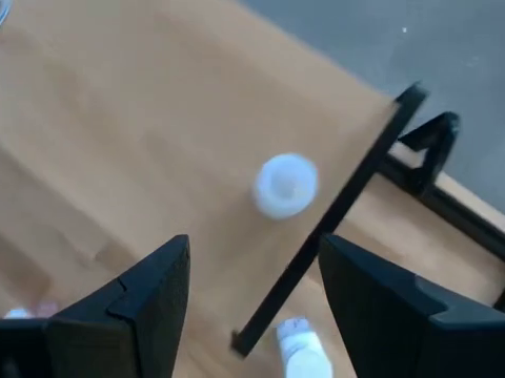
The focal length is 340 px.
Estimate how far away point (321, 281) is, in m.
0.377
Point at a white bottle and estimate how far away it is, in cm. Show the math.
Location: (306, 361)
Endpoints: (281, 353), (321, 346)
Span in the image = √((321 - 281)² + (353 - 346)²) = 41 px
Real span ≈ 3.5 cm
Depth = focal length · real span / span in the image = 340 · 3.5 / 41 = 29.0 cm
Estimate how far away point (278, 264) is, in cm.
23.4
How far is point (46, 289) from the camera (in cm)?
38.6
